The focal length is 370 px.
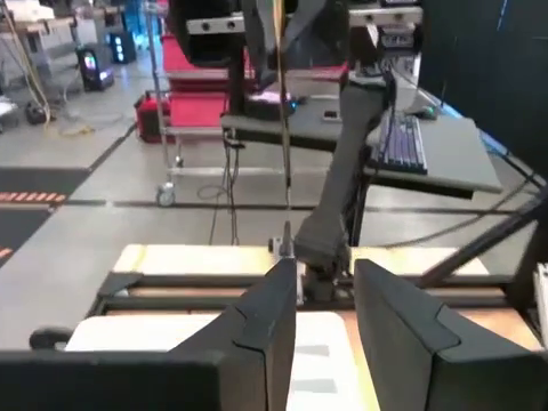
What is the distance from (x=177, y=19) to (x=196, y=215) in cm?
219.1

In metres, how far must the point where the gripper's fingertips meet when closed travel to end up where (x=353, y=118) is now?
0.518

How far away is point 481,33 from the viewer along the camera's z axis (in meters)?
3.470

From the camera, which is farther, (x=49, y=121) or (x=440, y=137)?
(x=49, y=121)

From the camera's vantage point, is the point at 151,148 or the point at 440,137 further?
the point at 151,148

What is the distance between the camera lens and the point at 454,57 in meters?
3.891

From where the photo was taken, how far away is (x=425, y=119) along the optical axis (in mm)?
1334

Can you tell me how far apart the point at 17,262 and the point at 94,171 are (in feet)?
3.440

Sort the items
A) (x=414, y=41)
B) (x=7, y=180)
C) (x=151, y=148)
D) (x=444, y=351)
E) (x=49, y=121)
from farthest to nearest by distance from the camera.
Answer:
(x=49, y=121)
(x=151, y=148)
(x=7, y=180)
(x=414, y=41)
(x=444, y=351)

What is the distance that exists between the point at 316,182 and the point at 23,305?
73.33 inches

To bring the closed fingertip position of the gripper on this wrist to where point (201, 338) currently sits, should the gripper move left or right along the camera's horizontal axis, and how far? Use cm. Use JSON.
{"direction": "left", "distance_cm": 2.9}

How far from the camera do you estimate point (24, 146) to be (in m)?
3.251

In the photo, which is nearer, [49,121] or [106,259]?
[106,259]

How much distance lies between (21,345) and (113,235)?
762 millimetres

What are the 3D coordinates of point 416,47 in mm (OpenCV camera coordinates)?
(105, -116, 265)

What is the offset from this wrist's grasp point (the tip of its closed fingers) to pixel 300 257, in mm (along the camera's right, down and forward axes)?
(26, 62, 479)

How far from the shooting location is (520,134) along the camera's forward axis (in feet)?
10.010

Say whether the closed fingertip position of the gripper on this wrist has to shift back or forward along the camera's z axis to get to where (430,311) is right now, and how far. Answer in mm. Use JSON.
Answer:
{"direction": "back", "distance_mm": 41}

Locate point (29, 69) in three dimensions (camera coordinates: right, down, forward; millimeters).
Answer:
(-2374, -1327, 3738)

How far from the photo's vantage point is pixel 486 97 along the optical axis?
3.452 metres

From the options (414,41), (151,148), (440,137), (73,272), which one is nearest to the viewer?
(414,41)

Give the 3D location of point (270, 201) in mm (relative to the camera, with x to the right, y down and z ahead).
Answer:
(-22, -26, 2478)

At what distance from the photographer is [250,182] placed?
2.697 meters

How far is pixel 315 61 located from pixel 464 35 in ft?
14.165

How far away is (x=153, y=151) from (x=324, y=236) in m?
2.931

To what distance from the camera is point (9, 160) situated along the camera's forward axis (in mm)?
3032

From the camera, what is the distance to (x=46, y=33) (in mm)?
4132
